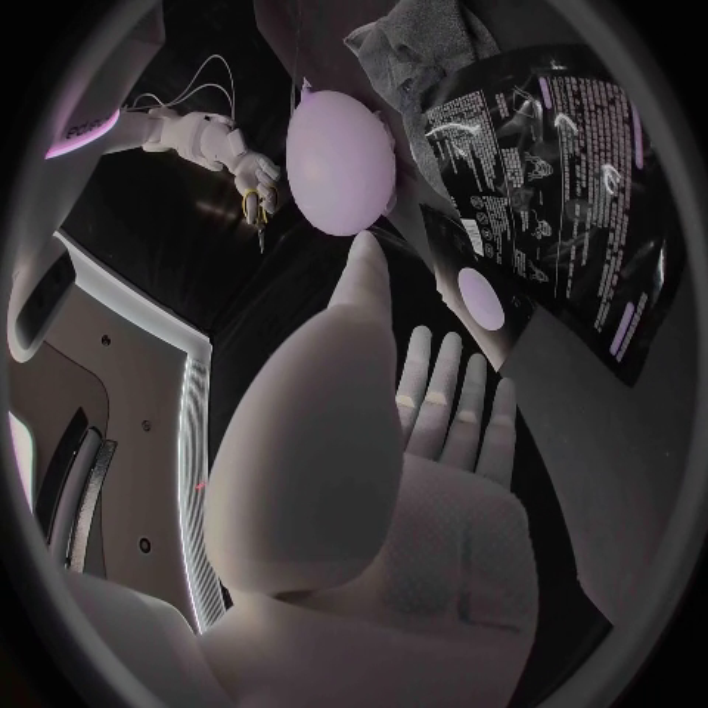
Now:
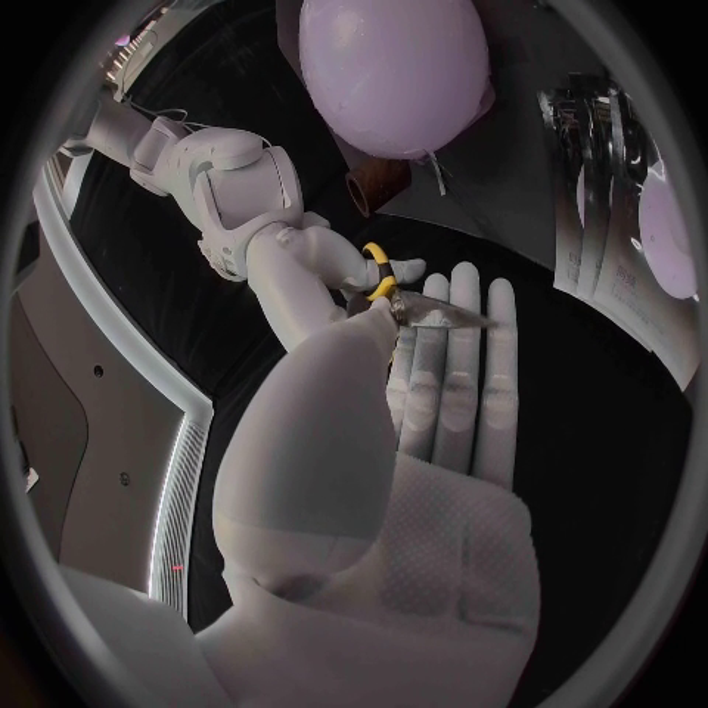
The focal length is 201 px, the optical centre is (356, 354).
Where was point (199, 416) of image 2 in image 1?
[200, 353]
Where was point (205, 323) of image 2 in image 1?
[198, 270]
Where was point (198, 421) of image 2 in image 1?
[199, 357]
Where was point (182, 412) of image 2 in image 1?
[184, 353]
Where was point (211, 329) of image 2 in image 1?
[204, 275]
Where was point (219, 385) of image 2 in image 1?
[214, 322]
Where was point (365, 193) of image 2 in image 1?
hidden
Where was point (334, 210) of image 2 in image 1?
hidden
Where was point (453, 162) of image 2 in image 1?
hidden
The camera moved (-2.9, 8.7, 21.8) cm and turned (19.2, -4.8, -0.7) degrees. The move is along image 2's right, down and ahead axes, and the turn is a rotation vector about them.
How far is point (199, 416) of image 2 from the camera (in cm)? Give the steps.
Same point in image 1: (200, 353)
Lens distortion: too large to triangulate
Depth by eye ≈ 121.1 cm
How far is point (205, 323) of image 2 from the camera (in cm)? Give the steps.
Same point in image 1: (198, 270)
Lens distortion: too large to triangulate
Depth by eye ≈ 114.6 cm
